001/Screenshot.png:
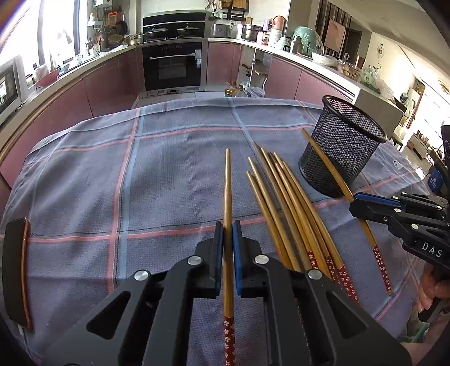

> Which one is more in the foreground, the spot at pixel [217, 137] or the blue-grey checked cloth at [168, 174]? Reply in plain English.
Between the spot at pixel [217, 137] and the blue-grey checked cloth at [168, 174], the one closer to the camera is the blue-grey checked cloth at [168, 174].
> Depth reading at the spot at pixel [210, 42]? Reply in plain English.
The image puts the spot at pixel [210, 42] at a depth of 64.5 inches.
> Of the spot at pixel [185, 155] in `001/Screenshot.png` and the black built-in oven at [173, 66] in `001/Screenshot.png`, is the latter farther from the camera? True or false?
true
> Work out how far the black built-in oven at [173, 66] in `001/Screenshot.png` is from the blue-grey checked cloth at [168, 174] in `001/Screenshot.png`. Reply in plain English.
As the crow flies, the black built-in oven at [173, 66] in `001/Screenshot.png` to the blue-grey checked cloth at [168, 174] in `001/Screenshot.png` is 88.7 inches.
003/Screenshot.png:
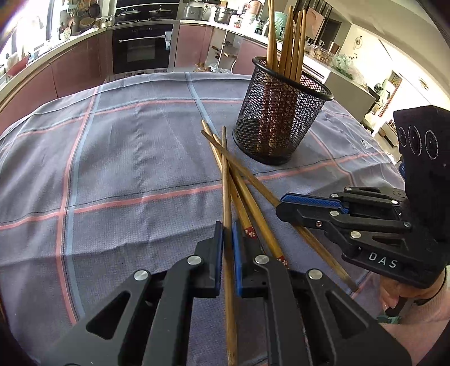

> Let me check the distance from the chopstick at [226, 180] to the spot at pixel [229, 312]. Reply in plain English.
The Euclidean distance from the chopstick at [226, 180] to the spot at pixel [229, 312] measures 4.4 inches.
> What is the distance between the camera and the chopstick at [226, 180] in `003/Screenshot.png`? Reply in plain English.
Seen from the camera, the chopstick at [226, 180] in `003/Screenshot.png` lies at a depth of 6.2 inches.
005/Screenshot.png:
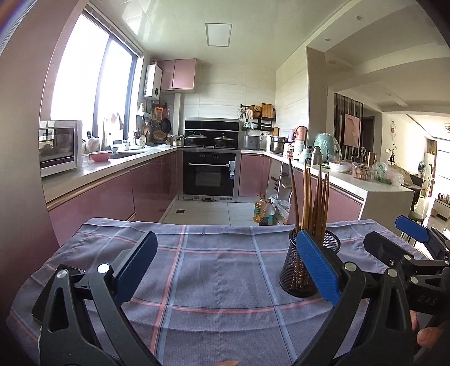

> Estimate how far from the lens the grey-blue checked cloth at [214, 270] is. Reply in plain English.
The range from the camera to the grey-blue checked cloth at [214, 270] is 11.4 inches.
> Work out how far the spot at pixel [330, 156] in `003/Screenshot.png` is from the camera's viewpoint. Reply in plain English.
The range from the camera to the spot at pixel [330, 156] in `003/Screenshot.png` is 9.0 inches.
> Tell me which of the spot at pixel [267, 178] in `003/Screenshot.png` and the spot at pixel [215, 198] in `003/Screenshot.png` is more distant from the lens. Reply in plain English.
Ranking the spot at pixel [267, 178] in `003/Screenshot.png` and the spot at pixel [215, 198] in `003/Screenshot.png` by depth, the farther comes out as the spot at pixel [267, 178] in `003/Screenshot.png`.
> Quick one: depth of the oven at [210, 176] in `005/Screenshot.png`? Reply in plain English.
As far as I can tell, the oven at [210, 176] in `005/Screenshot.png` is 98.3 inches from the camera.
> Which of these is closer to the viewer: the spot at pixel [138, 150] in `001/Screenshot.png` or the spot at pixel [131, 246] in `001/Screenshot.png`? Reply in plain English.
Of the spot at pixel [138, 150] in `001/Screenshot.png` and the spot at pixel [131, 246] in `001/Screenshot.png`, the lower depth value goes to the spot at pixel [131, 246] in `001/Screenshot.png`.
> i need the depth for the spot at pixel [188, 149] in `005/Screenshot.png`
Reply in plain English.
The depth of the spot at pixel [188, 149] in `005/Screenshot.png` is 93.4 inches.
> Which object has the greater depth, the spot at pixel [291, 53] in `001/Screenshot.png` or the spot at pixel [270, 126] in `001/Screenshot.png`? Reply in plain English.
Checking the spot at pixel [291, 53] in `001/Screenshot.png` against the spot at pixel [270, 126] in `001/Screenshot.png`, the farther from the camera turns out to be the spot at pixel [291, 53] in `001/Screenshot.png`.
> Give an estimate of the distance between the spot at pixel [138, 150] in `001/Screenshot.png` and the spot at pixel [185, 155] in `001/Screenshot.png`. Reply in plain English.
Going straight from the spot at pixel [138, 150] in `001/Screenshot.png` to the spot at pixel [185, 155] in `001/Screenshot.png` covers 2.6 inches.
